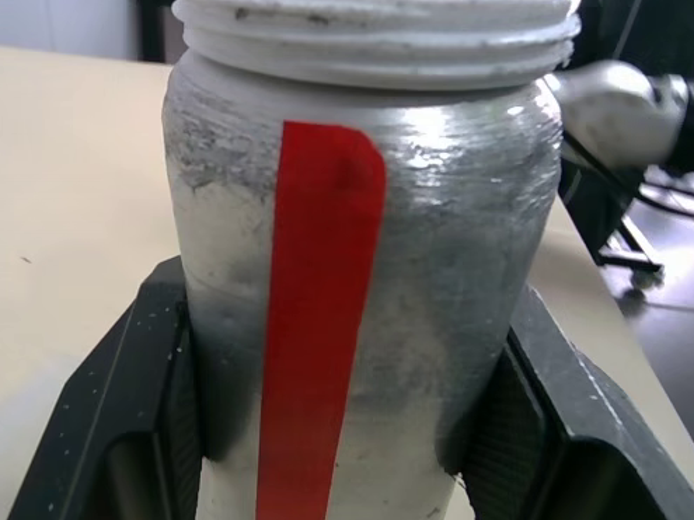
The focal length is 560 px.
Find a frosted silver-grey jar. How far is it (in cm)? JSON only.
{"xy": [362, 122], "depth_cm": 5.4}
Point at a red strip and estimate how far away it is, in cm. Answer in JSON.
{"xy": [293, 435], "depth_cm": 6.6}
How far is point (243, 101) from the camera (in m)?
0.057
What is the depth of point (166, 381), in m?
0.062
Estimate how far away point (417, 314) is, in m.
0.057
